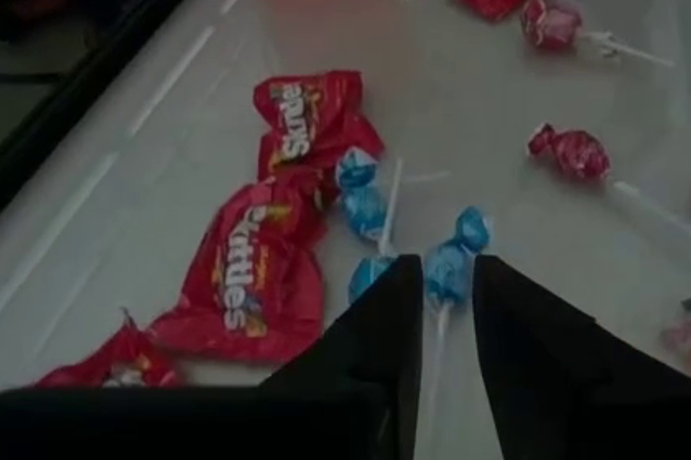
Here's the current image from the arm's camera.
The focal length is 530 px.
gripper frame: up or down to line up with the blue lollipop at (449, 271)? Go down.
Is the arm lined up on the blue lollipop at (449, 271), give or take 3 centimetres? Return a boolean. False
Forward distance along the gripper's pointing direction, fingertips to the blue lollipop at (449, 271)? The blue lollipop at (449, 271) is 81 millimetres ahead.
